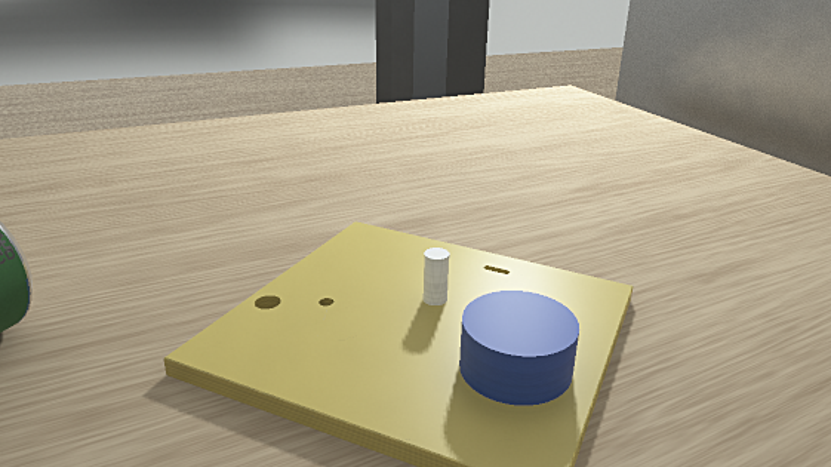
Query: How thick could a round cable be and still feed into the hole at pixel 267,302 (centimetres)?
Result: roughly 1.3 cm
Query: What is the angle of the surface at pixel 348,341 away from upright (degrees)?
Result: roughly 90 degrees
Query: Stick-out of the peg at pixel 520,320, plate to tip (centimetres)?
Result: roughly 2.4 cm
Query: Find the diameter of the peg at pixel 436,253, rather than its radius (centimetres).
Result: roughly 1.2 cm
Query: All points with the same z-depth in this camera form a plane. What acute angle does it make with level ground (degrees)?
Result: roughly 64 degrees
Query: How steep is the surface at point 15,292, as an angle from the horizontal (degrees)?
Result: roughly 83 degrees
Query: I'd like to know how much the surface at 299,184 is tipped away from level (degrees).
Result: roughly 0 degrees
